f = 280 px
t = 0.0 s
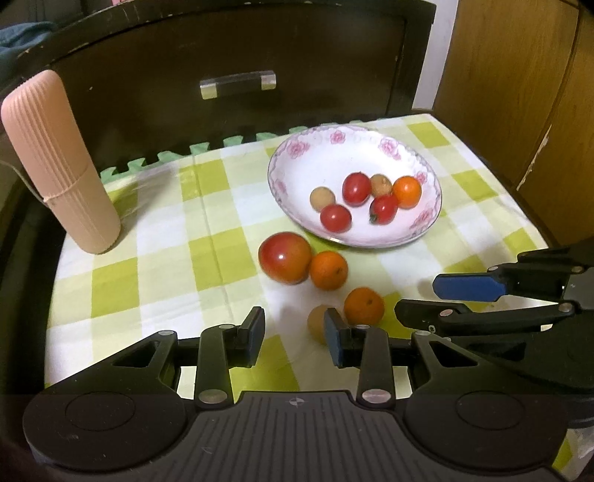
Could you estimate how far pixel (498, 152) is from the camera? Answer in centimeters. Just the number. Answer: 62.8
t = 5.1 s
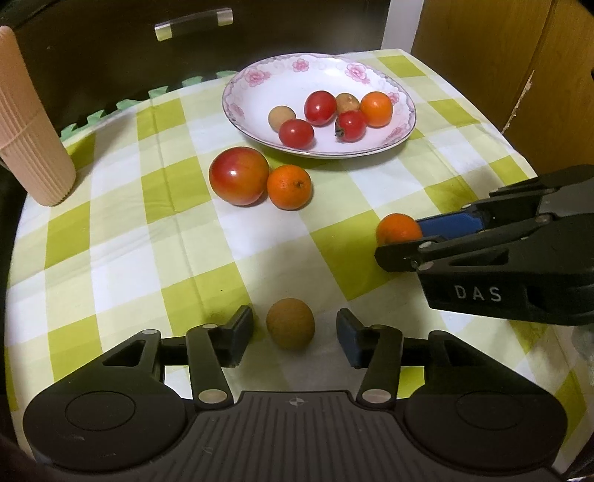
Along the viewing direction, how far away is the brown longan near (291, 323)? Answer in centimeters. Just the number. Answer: 14.9
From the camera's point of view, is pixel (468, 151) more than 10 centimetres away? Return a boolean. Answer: true
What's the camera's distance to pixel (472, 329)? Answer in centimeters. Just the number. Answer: 16.8
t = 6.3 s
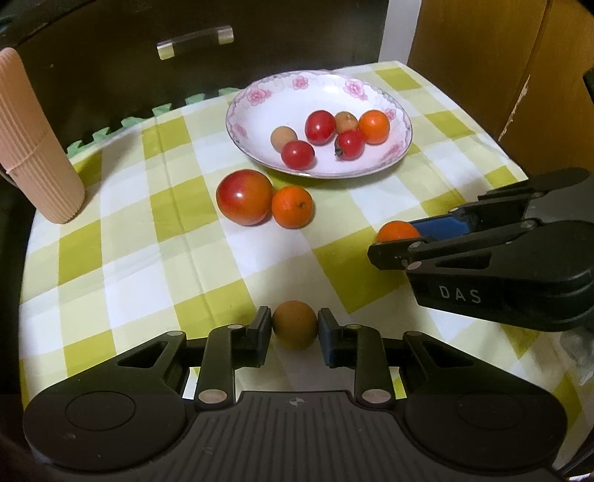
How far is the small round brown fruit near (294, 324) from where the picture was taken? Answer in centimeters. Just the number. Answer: 14.4
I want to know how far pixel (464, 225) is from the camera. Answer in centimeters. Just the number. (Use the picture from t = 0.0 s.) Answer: 28.2
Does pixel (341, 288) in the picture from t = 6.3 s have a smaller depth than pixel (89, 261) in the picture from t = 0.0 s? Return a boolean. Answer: true
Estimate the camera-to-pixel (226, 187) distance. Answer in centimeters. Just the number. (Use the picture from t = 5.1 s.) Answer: 18.2
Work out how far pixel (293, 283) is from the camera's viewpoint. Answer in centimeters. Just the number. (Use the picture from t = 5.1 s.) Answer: 18.1
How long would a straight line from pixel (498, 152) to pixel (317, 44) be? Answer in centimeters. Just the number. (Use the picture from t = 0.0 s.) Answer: 67.8
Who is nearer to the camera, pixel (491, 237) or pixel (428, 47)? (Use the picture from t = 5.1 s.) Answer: pixel (491, 237)
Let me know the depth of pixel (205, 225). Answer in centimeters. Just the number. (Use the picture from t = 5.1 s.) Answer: 19.8
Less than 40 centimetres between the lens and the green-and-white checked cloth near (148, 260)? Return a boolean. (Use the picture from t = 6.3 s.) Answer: true
